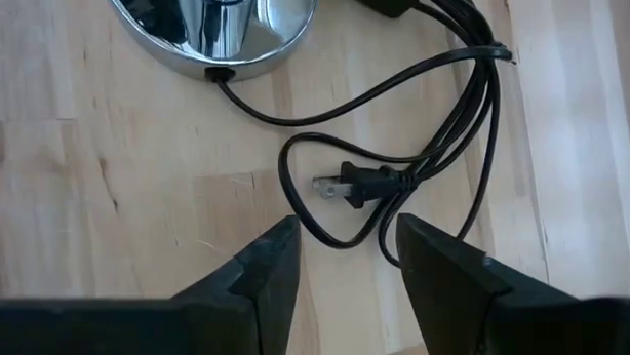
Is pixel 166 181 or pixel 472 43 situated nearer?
pixel 166 181

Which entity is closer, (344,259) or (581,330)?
(581,330)

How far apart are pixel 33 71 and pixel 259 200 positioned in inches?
4.31

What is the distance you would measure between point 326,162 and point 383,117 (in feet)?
0.147

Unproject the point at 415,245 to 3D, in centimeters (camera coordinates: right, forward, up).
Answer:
(2.7, 9.0, -1.9)

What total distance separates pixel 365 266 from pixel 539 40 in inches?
8.27

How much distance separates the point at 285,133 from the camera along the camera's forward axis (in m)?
0.173

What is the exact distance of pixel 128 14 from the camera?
0.144 meters

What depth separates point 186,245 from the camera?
0.153 meters

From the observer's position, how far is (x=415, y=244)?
9.0 cm

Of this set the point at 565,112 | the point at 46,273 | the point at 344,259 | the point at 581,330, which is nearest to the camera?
the point at 581,330

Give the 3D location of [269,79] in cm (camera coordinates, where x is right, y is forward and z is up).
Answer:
(-2.3, 17.2, 5.1)

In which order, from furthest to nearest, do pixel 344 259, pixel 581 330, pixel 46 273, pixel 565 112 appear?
pixel 565 112
pixel 344 259
pixel 46 273
pixel 581 330

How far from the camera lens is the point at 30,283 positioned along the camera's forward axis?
133 millimetres

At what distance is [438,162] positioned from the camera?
0.649ft

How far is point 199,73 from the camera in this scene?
157 millimetres

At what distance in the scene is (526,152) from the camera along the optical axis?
0.227m

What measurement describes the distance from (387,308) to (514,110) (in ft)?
0.524

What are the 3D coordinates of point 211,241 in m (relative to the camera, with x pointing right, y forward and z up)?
(-0.049, 0.157, -0.030)

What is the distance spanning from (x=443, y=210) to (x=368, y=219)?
53 millimetres

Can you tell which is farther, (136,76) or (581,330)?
(136,76)

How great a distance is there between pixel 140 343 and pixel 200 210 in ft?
0.411

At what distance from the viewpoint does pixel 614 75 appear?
0.264m
